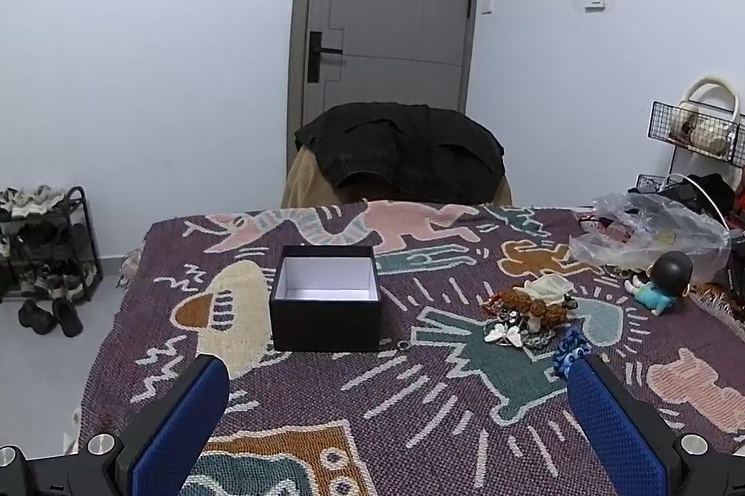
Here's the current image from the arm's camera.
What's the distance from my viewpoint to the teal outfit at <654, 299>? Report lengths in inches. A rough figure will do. It's roughly 19 inches from the lens.
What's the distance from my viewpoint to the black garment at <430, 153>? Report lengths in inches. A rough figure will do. It's roughly 36 inches from the lens.
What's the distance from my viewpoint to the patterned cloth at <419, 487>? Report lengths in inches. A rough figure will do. It's roughly 10 inches from the lens.
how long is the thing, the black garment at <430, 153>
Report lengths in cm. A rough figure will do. Looks like 49 centimetres.
